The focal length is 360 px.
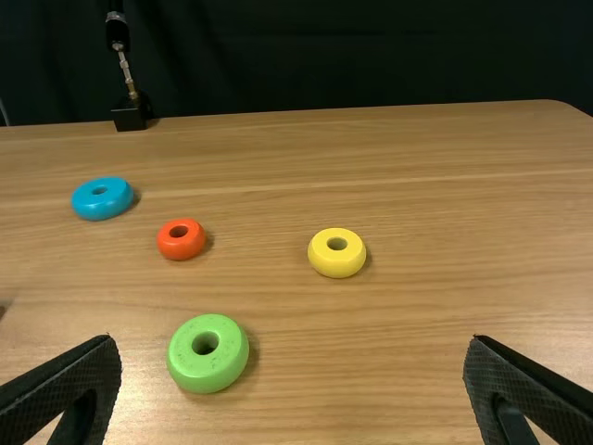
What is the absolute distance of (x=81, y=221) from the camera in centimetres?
37.8

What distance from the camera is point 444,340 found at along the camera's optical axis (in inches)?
9.87

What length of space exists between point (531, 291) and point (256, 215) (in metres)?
0.25

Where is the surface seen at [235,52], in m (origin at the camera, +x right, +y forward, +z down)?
(-0.099, 0.645, -0.310)

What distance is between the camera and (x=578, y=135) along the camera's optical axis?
0.49 metres

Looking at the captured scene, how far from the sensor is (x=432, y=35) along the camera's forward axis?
61.3cm

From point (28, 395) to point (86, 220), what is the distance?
0.36 meters

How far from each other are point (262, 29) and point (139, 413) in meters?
0.61

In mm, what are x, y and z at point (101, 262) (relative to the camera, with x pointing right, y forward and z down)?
(-173, 327, 35)

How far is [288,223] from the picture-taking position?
0.36m

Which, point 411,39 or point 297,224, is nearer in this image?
point 297,224

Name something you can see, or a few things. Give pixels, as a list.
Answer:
- light green ring (190, 372)
- yellow ring (321, 260)

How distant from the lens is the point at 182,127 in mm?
558

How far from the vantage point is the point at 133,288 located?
301 millimetres

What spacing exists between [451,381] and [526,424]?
0.17 metres

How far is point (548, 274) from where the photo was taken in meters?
0.29

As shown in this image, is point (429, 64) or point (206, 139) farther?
point (429, 64)

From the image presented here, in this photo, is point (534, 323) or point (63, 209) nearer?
point (534, 323)
